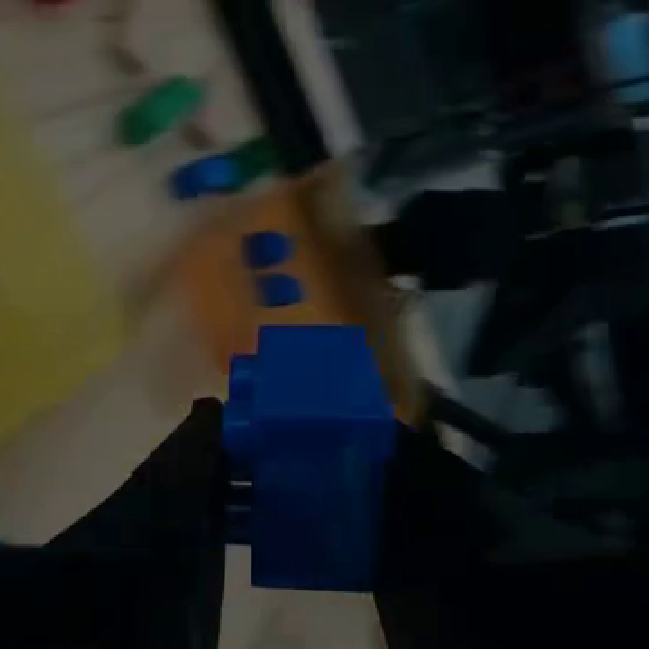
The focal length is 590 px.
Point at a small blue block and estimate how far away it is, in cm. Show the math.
Pixel: (265, 244)
Edge pixels: (244, 249), (291, 249)
Span in the image = 291 - 244 = 47 px
Physical span: about 3.9 cm
Distance = focal length * physical span / span in the image = 590 * 3.9 / 47 = 49.0 cm
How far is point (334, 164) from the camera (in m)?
0.513
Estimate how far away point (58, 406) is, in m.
0.338
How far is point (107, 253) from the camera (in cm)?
38.2
